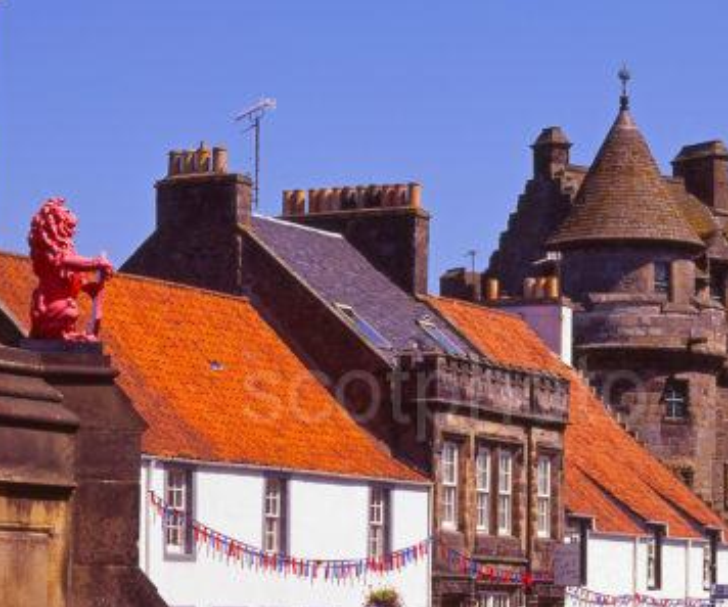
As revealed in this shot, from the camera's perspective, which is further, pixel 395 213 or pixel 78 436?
pixel 395 213

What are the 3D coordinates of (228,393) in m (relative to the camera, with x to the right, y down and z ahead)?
(-2.60, 1.72, 52.42)

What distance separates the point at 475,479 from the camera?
58.5 m

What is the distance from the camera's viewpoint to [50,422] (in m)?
18.6

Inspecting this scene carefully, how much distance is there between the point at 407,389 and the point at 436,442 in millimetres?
1256

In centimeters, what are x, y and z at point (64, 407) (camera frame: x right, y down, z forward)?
(-207, 72, 1895)

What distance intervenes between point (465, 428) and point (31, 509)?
39817 mm

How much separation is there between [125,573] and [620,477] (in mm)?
51569

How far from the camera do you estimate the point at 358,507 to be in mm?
53670

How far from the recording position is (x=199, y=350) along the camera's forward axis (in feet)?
175

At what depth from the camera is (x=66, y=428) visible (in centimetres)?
1882

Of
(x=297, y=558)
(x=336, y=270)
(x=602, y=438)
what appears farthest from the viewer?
(x=602, y=438)

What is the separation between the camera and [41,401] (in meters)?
18.7

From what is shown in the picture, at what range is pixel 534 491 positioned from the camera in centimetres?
6124

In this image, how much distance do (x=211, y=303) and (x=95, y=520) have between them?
1464 inches

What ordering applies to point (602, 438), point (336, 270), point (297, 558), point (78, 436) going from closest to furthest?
1. point (78, 436)
2. point (297, 558)
3. point (336, 270)
4. point (602, 438)

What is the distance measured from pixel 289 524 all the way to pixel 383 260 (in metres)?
14.9

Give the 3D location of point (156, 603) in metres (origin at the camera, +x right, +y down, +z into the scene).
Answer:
(-1.46, 2.12, 19.29)

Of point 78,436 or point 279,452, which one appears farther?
point 279,452

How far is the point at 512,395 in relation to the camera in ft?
198

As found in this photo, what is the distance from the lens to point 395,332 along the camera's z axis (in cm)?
6008

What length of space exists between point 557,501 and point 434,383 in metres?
6.92
